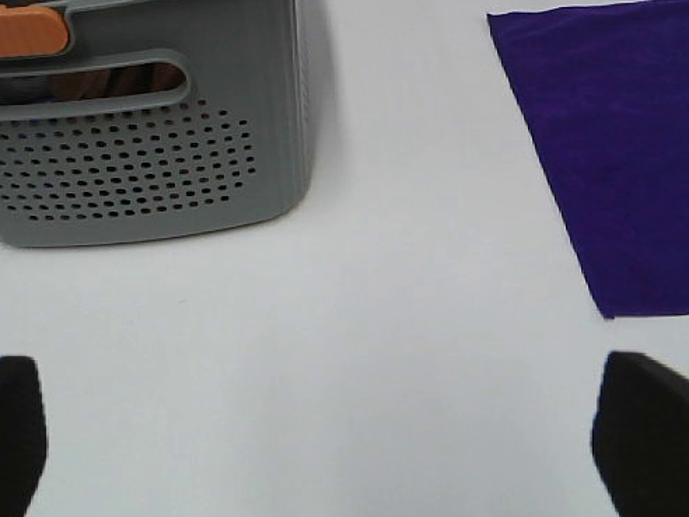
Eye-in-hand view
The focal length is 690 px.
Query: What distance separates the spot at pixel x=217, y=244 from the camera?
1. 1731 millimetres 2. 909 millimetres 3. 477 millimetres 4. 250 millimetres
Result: 3.
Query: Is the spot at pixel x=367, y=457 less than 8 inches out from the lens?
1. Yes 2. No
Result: 2.
